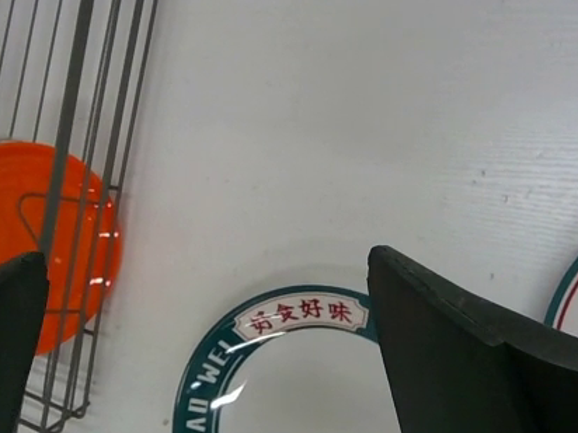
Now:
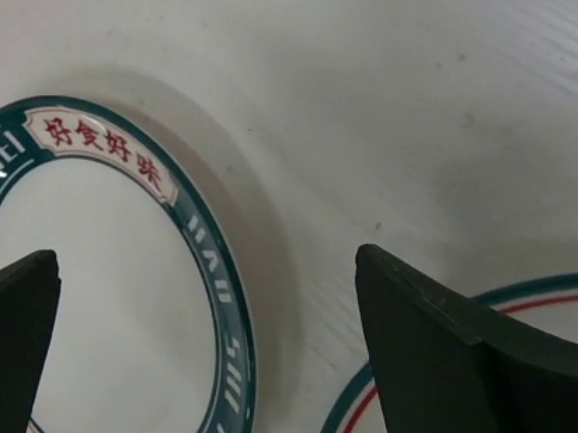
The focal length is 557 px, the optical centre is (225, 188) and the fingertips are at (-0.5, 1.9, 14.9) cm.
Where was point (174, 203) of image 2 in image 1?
[366, 324]
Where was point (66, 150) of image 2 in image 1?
[268, 334]
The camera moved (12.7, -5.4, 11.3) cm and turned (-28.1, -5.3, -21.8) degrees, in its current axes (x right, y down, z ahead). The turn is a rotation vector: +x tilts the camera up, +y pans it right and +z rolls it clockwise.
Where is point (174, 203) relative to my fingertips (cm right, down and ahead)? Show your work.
Same point in image 1: (366, 324)
Lens distortion: small
Corrected for the turn = (366, 324) rotated by (28.1, 5.3, 21.8) degrees = (409, 106)
Shift in x = 409 - 174 = 235 px
Pixels from centre = 409 - 225 = 184 px
Depth = (focal length × move right - pixels from centre × move ahead) / shift = (557 × 12.7 - 184 × 11.3) / 235 = (7073.9 - 2079.2) / 235 = 4994.7 / 235 = 21.3 cm
Right of the camera = (x - centre x) × depth / focal length = (174 - 225) × 21.3 / 557 = -2.0 cm
Down from the camera = (y - centre y) × depth / focal length = (203 - 188) × 21.3 / 557 = 0.6 cm
From the fingertips = (right, down, depth) - fingertips = (-2.0, 0.6, 21.3) - (-0.5, 1.9, 14.9) = (-1.5, -1.3, 6.4) cm
Is that point where the fingertips would close? no
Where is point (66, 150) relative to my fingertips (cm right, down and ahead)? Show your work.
Same point in image 1: (268, 334)
Lens distortion: small
Corrected for the turn = (268, 334) rotated by (28.1, 5.3, 21.8) degrees = (314, 77)
Shift in x = 314 - 66 = 248 px
Pixels from centre = 314 - 225 = 89 px
Depth = (focal length × move right - pixels from centre × move ahead) / shift = (557 × 12.7 - 89 × 11.3) / 248 = (7073.9 - 1005.7) / 248 = 6068.2 / 248 = 24.5 cm
Right of the camera = (x - centre x) × depth / focal length = (66 - 225) × 24.5 / 557 = -7.0 cm
Down from the camera = (y - centre y) × depth / focal length = (150 - 188) × 24.5 / 557 = -1.7 cm
From the fingertips = (right, down, depth) - fingertips = (-7.0, -1.7, 24.5) - (-0.5, 1.9, 14.9) = (-6.5, -3.6, 9.6) cm
Is that point where the fingertips would close? no
